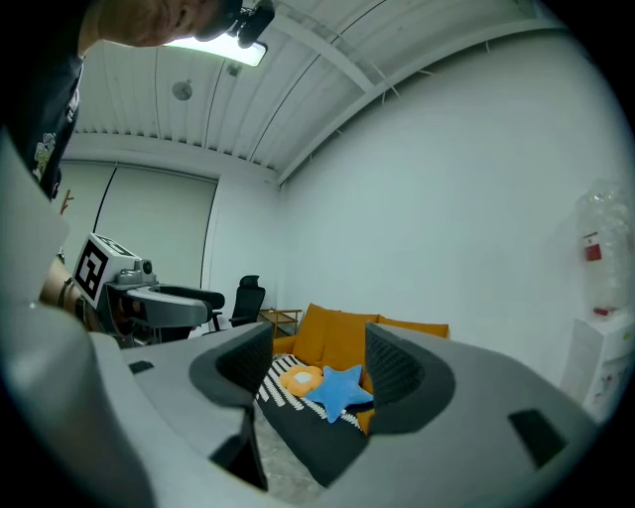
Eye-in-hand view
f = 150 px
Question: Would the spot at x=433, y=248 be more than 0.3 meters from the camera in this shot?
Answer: Yes

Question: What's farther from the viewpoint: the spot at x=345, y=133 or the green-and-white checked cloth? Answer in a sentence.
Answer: I can't tell, because I don't see any green-and-white checked cloth.

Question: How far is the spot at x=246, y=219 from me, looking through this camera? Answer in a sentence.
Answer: From the viewpoint of this photo, the spot at x=246, y=219 is 2.02 meters away.

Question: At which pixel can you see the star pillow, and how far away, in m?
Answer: x=339, y=387, 0.62 meters

